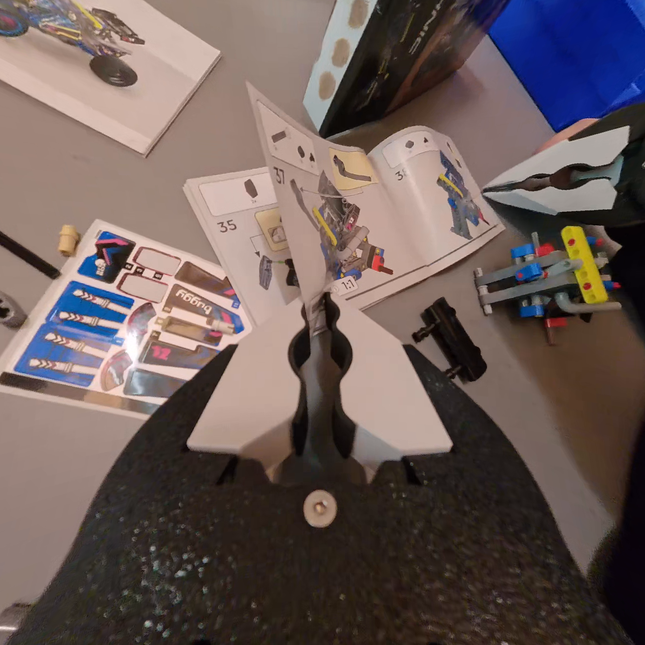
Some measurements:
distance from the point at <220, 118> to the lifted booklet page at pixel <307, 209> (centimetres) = 9
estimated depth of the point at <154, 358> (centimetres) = 12
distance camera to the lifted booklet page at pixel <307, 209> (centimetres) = 14
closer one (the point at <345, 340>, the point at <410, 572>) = point at <410, 572>
